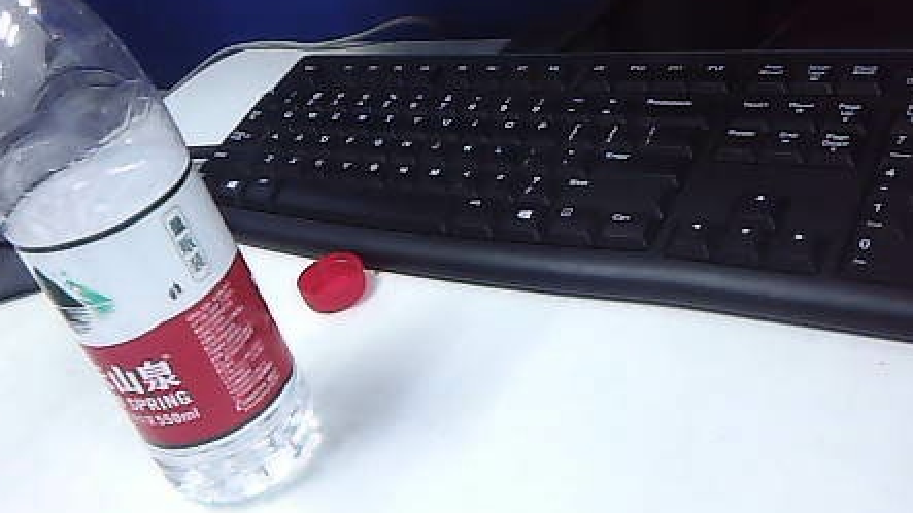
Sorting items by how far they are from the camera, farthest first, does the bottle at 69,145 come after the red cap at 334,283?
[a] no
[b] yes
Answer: b
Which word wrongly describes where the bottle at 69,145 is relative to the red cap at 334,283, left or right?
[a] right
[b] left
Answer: a
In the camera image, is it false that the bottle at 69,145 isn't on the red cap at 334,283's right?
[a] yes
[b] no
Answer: b
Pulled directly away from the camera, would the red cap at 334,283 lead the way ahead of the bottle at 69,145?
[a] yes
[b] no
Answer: a
